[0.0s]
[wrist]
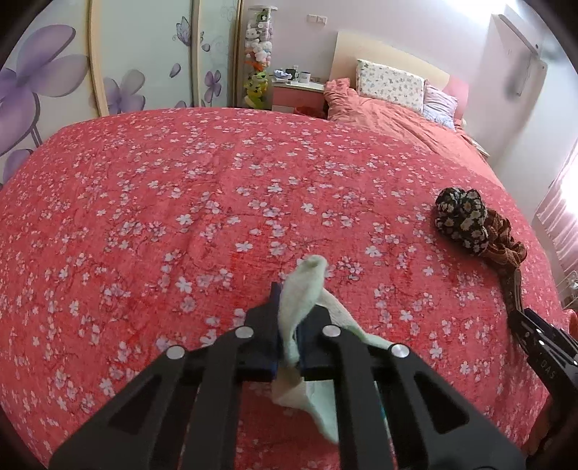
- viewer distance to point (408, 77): 135.0cm
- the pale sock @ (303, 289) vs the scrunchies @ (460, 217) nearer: the pale sock
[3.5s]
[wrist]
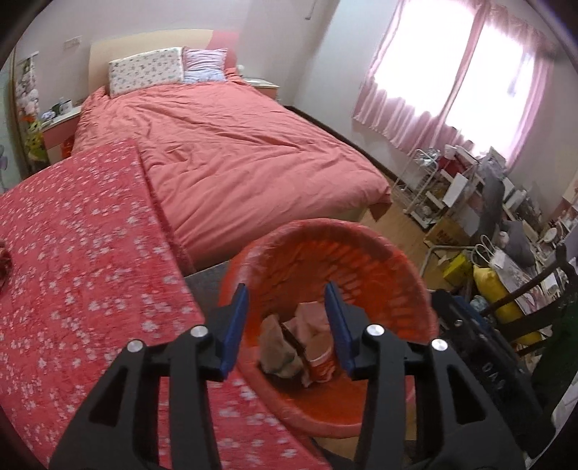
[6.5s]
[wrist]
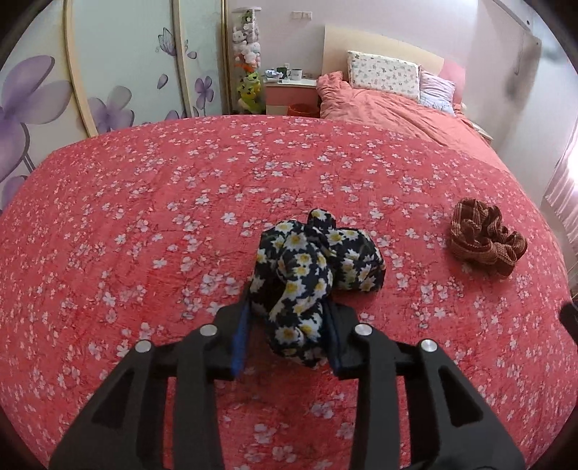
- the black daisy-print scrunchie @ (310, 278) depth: 9.1cm
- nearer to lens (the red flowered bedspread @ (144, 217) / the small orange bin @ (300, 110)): the red flowered bedspread
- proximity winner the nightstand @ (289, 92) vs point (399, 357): point (399, 357)
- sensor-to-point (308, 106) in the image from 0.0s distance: 158.8cm
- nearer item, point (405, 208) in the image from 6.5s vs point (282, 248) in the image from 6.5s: point (282, 248) in the image from 6.5s
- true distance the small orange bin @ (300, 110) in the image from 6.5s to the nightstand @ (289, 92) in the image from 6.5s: 17.9cm
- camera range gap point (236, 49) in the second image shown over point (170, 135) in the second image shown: 84.9cm
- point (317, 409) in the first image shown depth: 8.6cm
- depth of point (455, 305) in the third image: 12.5cm
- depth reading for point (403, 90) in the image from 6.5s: 136.9cm
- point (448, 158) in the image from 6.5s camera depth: 27.1cm
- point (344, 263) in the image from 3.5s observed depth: 34.7cm
